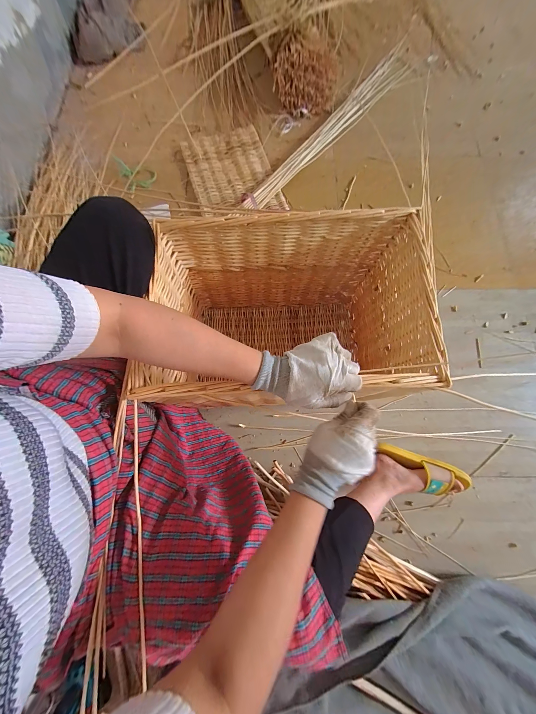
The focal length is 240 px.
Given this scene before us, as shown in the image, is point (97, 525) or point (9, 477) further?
point (97, 525)

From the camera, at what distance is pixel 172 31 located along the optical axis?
1189mm

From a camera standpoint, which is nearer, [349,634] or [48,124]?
[349,634]

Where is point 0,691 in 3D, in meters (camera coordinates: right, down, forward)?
(-0.160, 0.200, 0.146)

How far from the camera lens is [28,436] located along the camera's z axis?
0.215 metres

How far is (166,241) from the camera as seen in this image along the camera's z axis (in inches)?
19.96

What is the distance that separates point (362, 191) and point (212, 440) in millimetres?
1081

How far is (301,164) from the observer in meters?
0.980

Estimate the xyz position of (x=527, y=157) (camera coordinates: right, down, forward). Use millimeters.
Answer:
(1002, -771, 947)

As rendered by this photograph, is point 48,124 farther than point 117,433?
Yes

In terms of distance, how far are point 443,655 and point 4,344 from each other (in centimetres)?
95.0

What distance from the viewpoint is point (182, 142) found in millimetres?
1011

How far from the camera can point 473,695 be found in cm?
52.2

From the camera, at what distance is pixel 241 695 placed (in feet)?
0.714

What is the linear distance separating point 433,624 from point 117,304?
89.0cm

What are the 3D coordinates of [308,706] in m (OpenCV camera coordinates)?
(0.083, 0.720, 0.504)

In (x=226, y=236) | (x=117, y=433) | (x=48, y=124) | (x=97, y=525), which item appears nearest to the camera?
(x=97, y=525)

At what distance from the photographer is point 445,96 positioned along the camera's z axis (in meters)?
1.018

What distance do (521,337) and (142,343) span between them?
3.551ft

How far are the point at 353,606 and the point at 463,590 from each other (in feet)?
0.901

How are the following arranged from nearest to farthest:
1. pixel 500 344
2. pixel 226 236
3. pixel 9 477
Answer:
pixel 9 477, pixel 226 236, pixel 500 344

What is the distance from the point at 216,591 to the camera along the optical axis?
334 mm

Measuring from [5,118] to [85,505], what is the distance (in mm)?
1335
